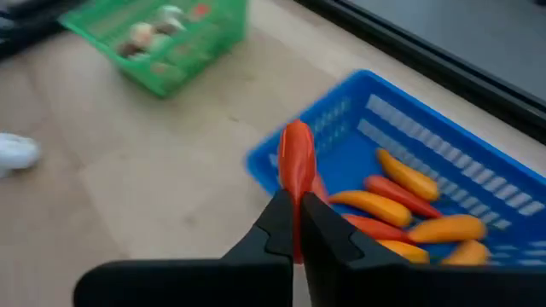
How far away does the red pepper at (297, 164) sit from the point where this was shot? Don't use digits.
eleven centimetres

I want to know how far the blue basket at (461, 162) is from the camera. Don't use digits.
eighteen centimetres

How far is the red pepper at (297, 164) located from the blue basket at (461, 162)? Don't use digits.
thirteen centimetres

